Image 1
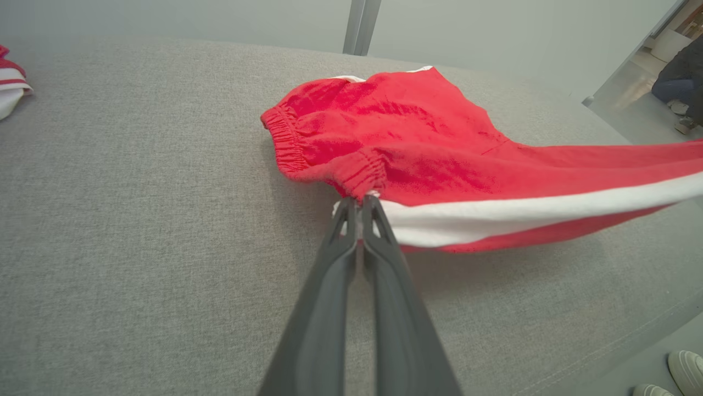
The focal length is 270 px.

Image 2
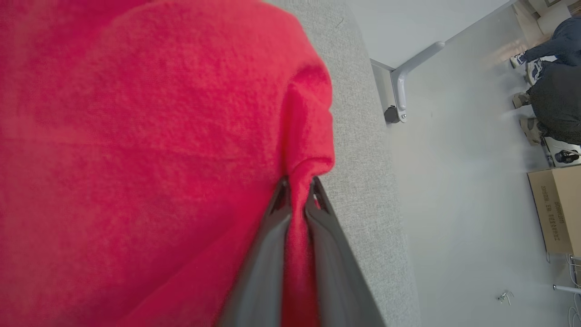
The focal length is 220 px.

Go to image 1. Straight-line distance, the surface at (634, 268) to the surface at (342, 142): 0.354 m.
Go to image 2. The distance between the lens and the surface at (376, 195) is 0.207 m.
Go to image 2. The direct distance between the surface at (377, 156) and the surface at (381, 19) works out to 0.510 m.
